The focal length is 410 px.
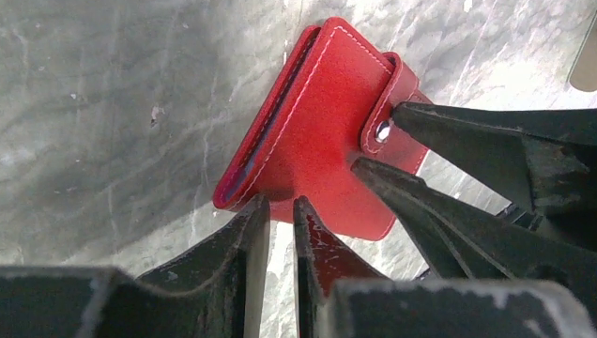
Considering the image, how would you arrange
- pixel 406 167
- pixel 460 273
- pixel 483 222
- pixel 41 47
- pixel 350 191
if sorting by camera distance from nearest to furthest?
1. pixel 41 47
2. pixel 483 222
3. pixel 460 273
4. pixel 350 191
5. pixel 406 167

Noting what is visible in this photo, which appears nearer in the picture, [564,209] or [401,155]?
[564,209]

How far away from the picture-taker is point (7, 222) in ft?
0.35

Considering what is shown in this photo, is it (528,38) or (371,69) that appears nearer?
(371,69)

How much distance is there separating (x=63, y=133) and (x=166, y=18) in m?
0.04

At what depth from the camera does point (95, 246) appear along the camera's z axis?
0.13 m

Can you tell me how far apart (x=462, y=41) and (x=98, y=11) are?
0.597 feet

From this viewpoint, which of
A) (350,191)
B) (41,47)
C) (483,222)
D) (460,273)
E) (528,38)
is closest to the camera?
(41,47)

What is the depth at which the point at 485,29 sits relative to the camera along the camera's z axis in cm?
22.5

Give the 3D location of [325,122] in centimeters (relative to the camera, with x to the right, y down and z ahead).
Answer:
(1.0, -1.8, 15.4)

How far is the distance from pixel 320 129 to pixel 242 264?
0.258 feet

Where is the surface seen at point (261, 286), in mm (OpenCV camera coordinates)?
(-12, 38, 133)

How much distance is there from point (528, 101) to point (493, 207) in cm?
11.5

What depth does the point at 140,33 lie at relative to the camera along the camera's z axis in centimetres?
10.6

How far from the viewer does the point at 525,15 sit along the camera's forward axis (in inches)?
9.79

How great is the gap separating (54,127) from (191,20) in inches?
1.83

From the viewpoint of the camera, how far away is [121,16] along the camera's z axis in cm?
10.1

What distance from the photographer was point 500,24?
9.19 inches

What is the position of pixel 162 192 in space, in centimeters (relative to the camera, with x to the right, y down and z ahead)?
(-4.5, 0.8, 13.6)

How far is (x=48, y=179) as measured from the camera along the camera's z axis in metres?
0.11

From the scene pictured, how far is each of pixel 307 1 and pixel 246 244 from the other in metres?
0.09

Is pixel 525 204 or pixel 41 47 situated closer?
pixel 41 47

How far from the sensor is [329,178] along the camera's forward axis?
17.2cm
